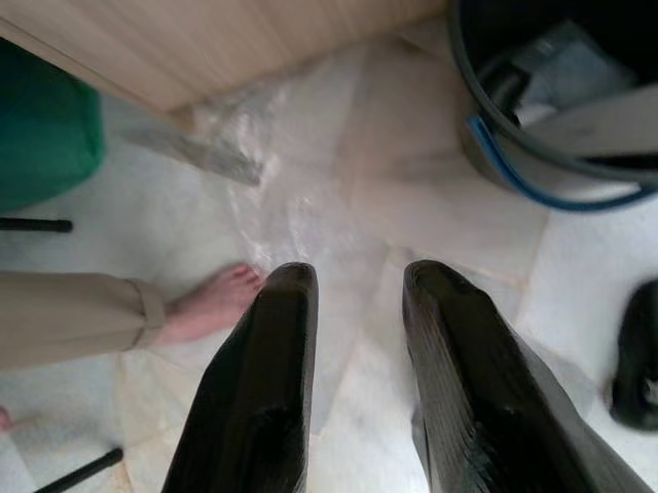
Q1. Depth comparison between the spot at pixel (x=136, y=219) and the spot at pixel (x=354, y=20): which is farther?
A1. The spot at pixel (x=136, y=219)

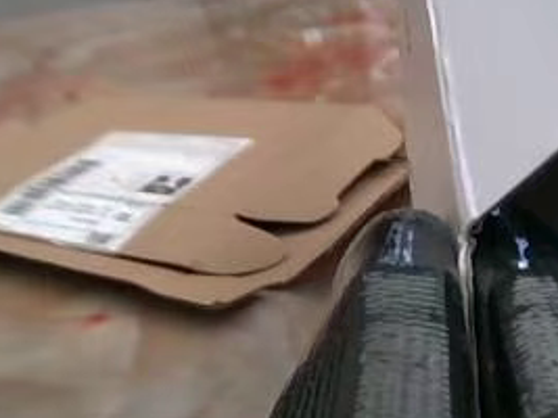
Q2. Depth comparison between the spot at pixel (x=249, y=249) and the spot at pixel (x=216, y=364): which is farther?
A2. The spot at pixel (x=249, y=249)

